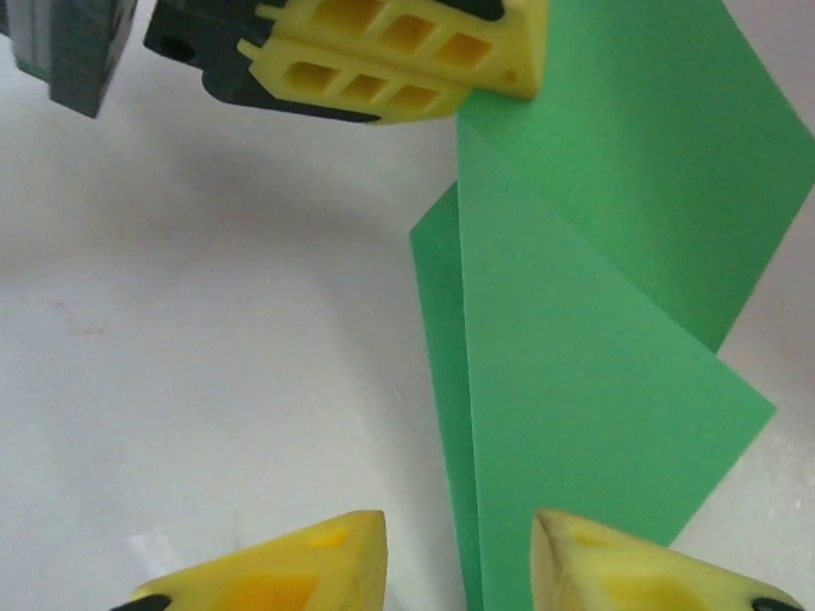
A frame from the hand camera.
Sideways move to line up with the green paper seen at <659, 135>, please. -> right: 5.4 cm
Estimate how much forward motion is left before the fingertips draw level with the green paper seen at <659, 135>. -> roughly 9.0 cm
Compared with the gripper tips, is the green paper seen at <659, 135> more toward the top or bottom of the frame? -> top
